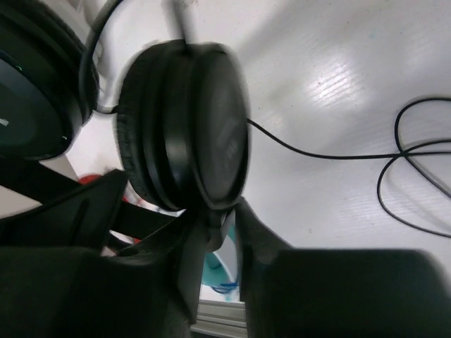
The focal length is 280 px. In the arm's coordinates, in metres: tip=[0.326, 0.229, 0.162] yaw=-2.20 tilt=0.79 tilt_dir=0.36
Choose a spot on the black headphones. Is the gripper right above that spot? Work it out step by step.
Black headphones: at (180, 109)
Going straight down, the gripper lands at: (330, 133)
Error right in the image ≈ 0.002 m
Error up in the image ≈ 0.056 m
Image right, in the arm's axes = (cos(yaw), sin(yaw)) = (cos(-2.20), sin(-2.20)) = (-0.589, -0.808)
Image up, in the arm's axes = (-sin(yaw), cos(yaw)) = (0.808, -0.589)
Move = error right × image right + error up × image up = 0.002 × (-0.589, -0.808) + 0.056 × (0.808, -0.589) = (0.044, -0.035) m
New position = tip + move = (0.326, 0.229) + (0.044, -0.035) = (0.370, 0.194) m
Distance to move = √(0.044² + (-0.035)²) = 0.056 m
Lined up (within 0.02 m)? 0.056 ≥ 0.02, so no
